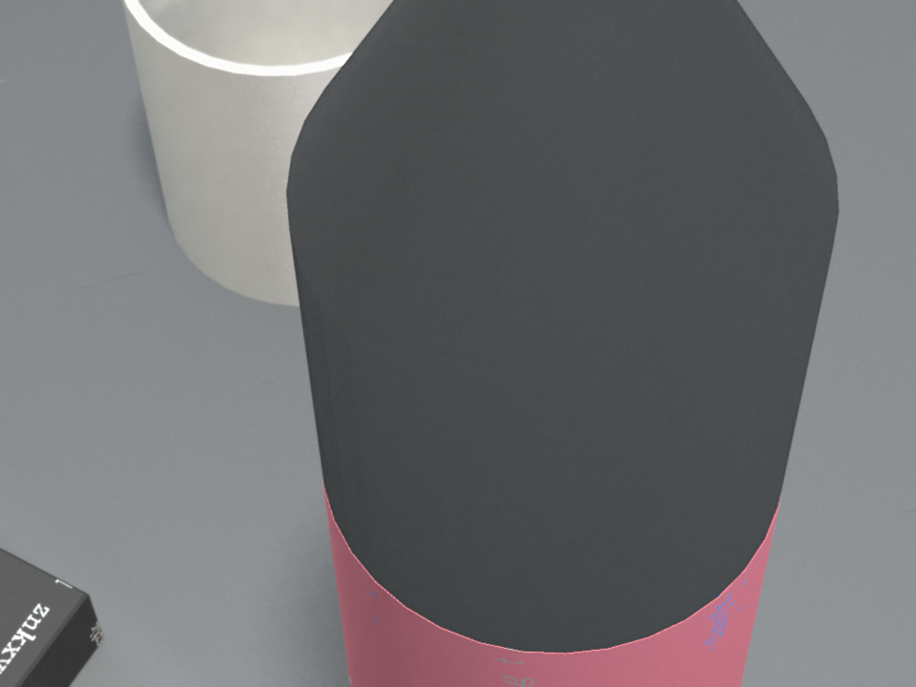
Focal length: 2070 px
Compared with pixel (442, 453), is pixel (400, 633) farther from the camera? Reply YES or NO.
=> YES
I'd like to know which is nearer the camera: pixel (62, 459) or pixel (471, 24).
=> Pixel (471, 24)
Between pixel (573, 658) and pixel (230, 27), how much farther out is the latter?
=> 25.4 centimeters
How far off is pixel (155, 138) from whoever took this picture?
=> 58.4 centimeters
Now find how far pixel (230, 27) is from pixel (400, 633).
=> 28.7 centimeters
